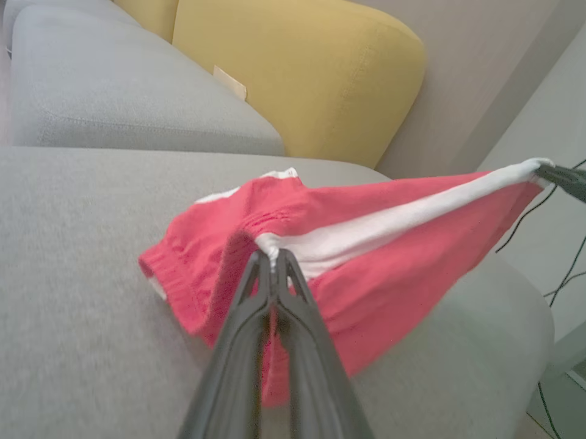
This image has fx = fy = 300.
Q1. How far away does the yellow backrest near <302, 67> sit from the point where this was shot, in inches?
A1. 31.6 in.

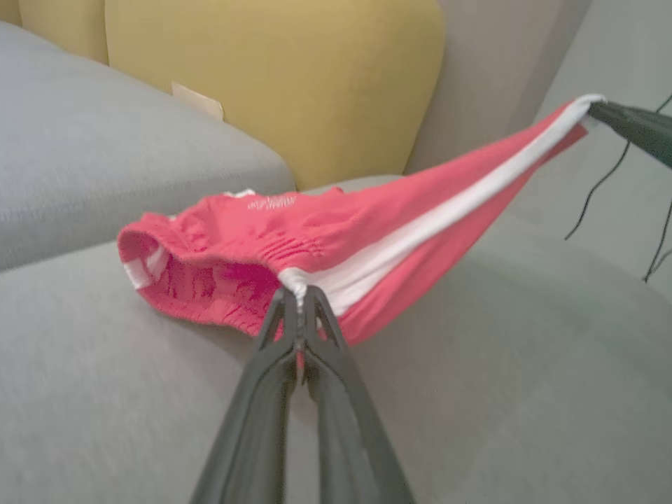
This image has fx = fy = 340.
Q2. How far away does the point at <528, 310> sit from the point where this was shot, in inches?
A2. 13.3 in.

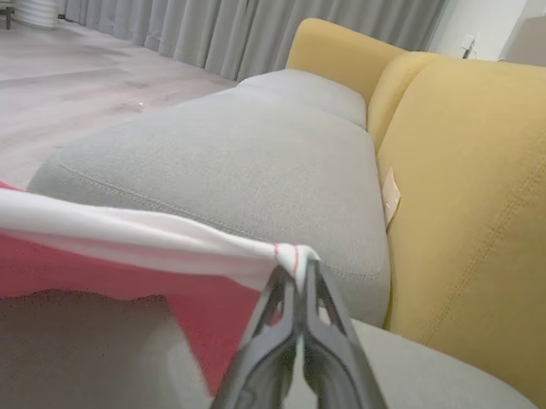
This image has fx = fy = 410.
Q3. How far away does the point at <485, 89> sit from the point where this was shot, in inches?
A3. 25.8 in.

